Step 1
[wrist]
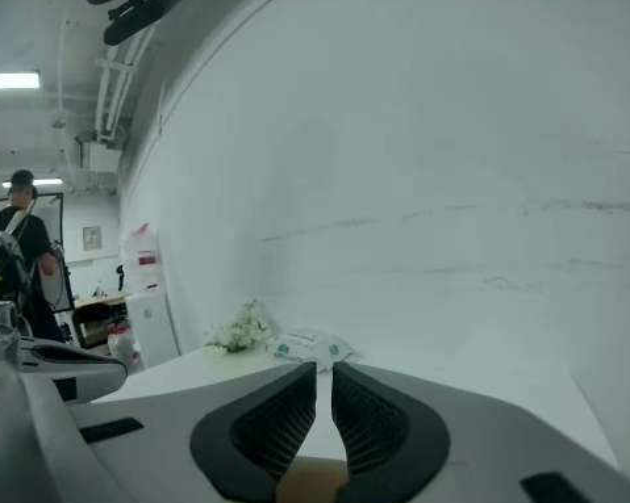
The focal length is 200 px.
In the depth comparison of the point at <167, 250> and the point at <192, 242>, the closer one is the point at <192, 242>.
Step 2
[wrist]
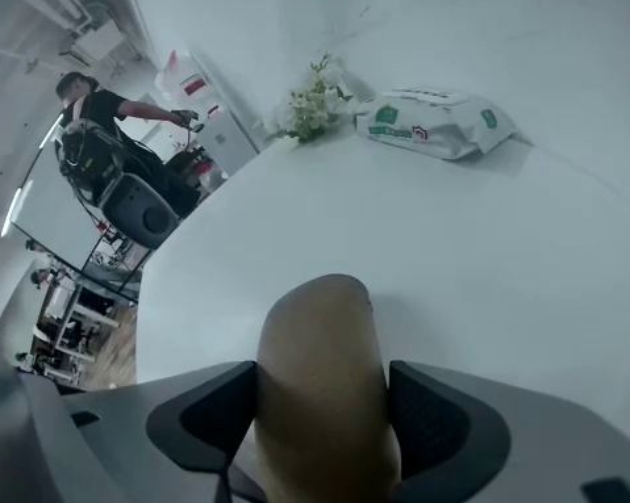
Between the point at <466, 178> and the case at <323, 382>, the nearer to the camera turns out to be the case at <323, 382>.
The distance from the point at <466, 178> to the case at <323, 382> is twenty-two centimetres.
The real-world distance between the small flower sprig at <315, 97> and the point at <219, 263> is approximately thirty centimetres.
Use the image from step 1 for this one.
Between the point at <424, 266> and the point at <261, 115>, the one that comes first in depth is the point at <424, 266>.
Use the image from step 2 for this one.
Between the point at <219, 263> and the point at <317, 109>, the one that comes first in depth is the point at <219, 263>.
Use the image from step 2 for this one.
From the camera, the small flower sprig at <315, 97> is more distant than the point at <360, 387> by twenty-one centimetres.
